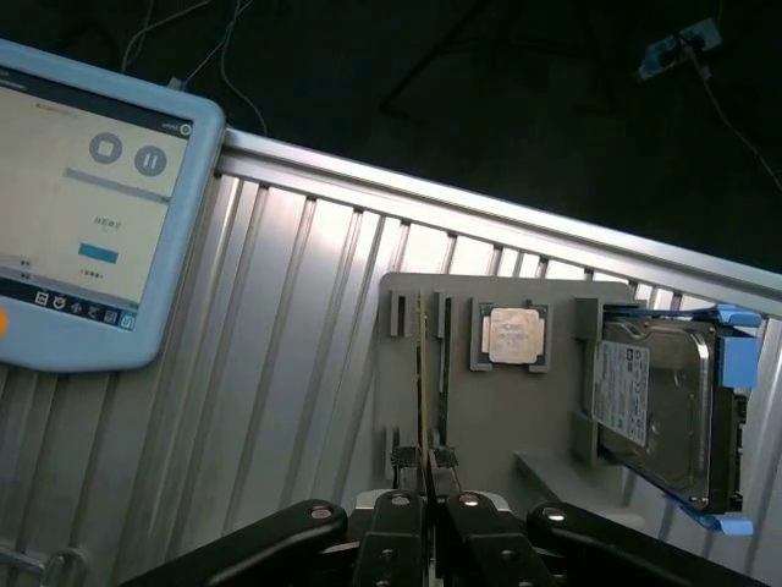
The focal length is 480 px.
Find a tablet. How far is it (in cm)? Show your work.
Pixel: (87, 208)
Endpoints: (112, 72), (112, 369)
Size in pixels = 369 − 72 = 297 px
Real size ≈ 22.2 cm
Depth = focal length × real size ÷ size in pixels = 480 × 22.2 ÷ 297 = 35.9 cm
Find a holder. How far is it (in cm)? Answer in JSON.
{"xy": [488, 416], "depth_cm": 39.1}
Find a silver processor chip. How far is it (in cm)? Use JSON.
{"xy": [512, 334], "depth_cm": 37.9}
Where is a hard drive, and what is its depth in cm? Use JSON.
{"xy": [655, 404], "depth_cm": 28.8}
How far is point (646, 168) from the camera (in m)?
1.25
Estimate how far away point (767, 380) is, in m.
0.41
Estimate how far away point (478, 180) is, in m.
1.23
